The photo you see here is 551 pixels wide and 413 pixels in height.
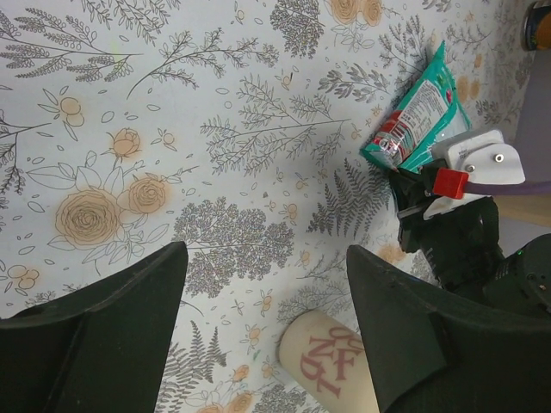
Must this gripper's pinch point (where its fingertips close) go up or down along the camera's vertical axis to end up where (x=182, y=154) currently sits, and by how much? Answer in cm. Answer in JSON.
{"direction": "up", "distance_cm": 5.9}

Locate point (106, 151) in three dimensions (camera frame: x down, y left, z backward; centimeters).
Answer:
(-3.9, 10.7, -22.1)

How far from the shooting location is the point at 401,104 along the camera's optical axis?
0.377 metres

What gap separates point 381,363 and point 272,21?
10.32 inches

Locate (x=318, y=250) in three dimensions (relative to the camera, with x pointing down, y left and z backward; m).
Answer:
(0.045, -0.055, -0.371)

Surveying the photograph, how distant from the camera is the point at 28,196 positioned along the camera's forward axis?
0.201 m

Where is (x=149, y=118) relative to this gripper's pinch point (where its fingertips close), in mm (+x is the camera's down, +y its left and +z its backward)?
(-81, 81, -83)

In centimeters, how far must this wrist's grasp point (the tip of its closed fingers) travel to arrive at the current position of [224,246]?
15.1

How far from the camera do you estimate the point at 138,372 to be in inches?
3.80

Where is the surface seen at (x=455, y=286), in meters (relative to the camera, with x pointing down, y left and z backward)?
(0.064, -0.156, -0.280)

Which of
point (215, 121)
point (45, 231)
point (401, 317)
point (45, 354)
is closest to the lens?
point (45, 354)

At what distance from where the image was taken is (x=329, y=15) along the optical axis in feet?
0.995

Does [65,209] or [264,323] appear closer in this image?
[65,209]

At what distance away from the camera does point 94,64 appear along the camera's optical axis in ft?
0.673

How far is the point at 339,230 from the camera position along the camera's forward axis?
0.384 meters

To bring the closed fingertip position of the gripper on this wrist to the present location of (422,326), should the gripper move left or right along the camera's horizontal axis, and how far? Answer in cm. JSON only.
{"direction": "right", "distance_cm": 3.7}

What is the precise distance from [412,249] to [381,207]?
94 millimetres

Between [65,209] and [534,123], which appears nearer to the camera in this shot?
[65,209]

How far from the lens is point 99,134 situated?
21.6 centimetres

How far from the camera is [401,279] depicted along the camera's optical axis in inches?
3.91

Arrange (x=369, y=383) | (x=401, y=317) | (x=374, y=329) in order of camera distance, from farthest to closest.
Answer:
(x=369, y=383)
(x=374, y=329)
(x=401, y=317)

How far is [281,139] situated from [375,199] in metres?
0.167

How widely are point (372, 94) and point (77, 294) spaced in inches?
13.86

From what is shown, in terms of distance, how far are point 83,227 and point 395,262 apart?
1.308 feet

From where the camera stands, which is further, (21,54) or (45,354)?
(21,54)

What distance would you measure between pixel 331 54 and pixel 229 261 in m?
0.214

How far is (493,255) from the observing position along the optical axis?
0.893 ft
